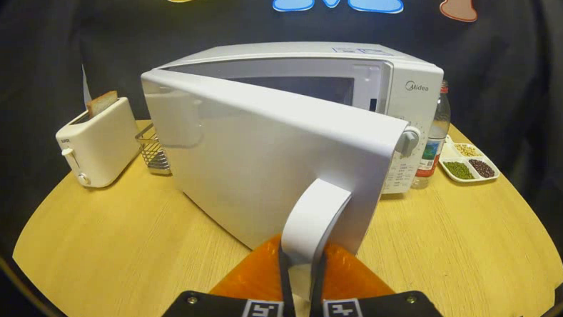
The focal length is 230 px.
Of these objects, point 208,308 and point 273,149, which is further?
point 273,149

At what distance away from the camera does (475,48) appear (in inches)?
16.82

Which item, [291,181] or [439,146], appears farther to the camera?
[439,146]

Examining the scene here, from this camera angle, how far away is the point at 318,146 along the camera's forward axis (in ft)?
0.380

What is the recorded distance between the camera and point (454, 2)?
0.359m

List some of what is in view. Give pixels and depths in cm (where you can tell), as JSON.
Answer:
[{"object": "white toaster", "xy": [98, 142]}, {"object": "bottle", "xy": [434, 138], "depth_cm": 30.9}, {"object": "white microwave", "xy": [404, 89], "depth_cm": 23.5}, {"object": "round wooden table", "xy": [125, 253], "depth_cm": 28.1}, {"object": "wire basket", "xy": [154, 151]}]

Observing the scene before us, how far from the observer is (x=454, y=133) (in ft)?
1.683

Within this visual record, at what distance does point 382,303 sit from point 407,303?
10mm

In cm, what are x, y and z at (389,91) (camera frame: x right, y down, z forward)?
(12.4, -8.8, 23.9)

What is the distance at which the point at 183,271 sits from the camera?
0.859 ft

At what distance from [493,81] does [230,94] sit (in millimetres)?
775

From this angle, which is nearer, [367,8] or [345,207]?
[345,207]

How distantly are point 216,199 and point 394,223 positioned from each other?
10.06 inches

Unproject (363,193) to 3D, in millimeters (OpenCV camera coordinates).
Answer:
(42, 21, 114)

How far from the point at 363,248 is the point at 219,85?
0.926 feet

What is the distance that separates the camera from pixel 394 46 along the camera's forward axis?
1.631 feet

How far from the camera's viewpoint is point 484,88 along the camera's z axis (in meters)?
0.489

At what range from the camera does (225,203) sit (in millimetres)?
242
